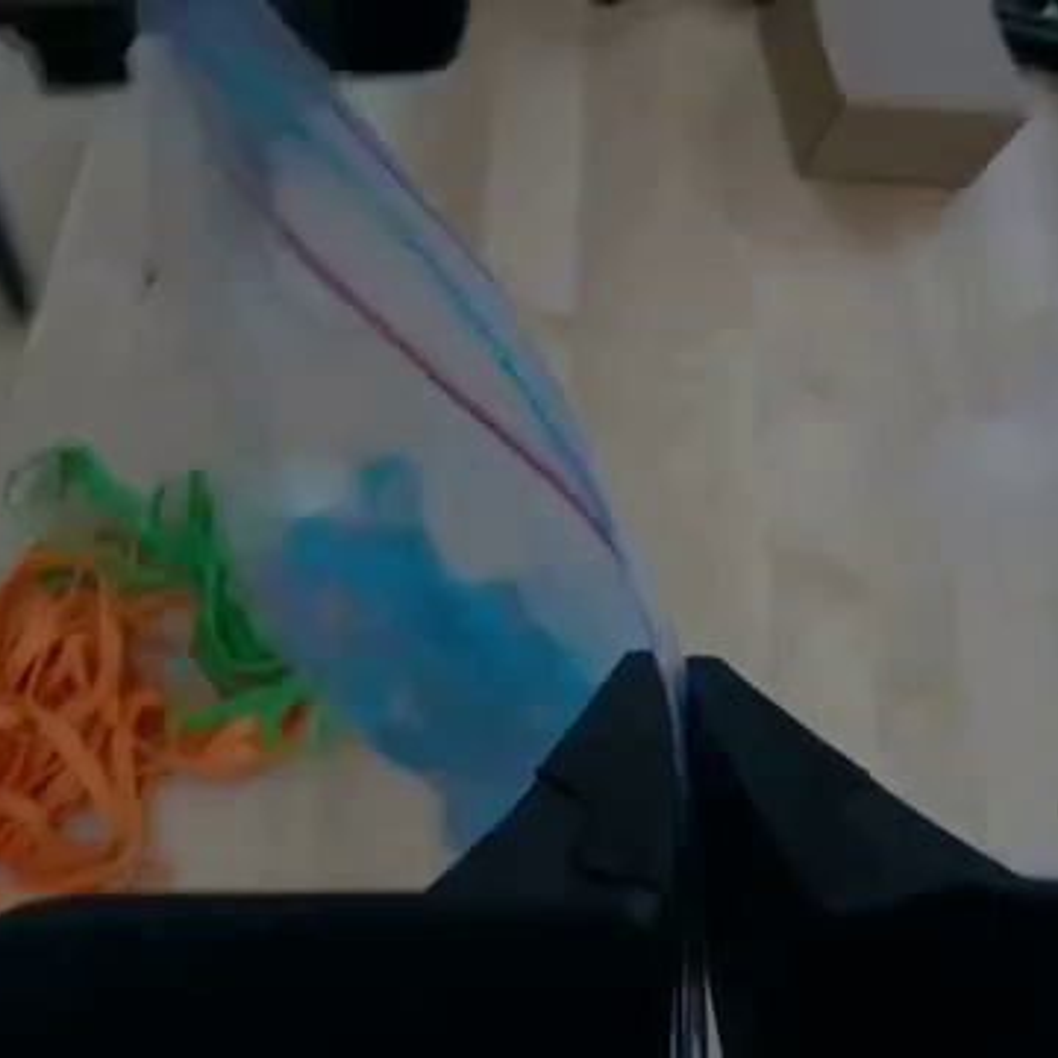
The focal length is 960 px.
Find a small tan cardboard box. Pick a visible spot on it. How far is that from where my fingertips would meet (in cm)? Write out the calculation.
Where the fingertips would meet: pixel (668, 693), depth ≈ 10.9 cm
Small tan cardboard box: pixel (900, 89), depth ≈ 46.0 cm
Forward = object depth − fingertip depth = 46.0 − 10.9 = 35.1 cm
Right of the fingertips ≈ 14.7 cm
Down from the fingertips ≈ -23.3 cm
Total distance = √(forward² + right² + down²) = √(35.1² + 14.7² + (-23.3)²) = 44.6 cm
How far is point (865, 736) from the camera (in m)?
0.38
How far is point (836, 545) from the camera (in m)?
0.41
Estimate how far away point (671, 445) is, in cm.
41.5
